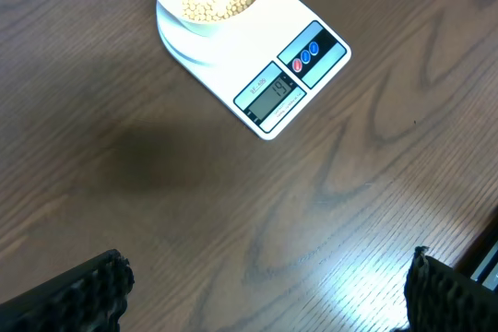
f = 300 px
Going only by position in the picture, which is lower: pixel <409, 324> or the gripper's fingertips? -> Pixel <409, 324>.
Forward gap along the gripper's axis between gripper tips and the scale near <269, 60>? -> Approx. 0.290 meters.
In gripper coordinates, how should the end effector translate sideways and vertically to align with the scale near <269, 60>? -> Left 0.001 meters, up 0.030 meters.
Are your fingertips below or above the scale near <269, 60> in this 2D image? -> Below.
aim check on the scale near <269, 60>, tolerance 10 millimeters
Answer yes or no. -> no
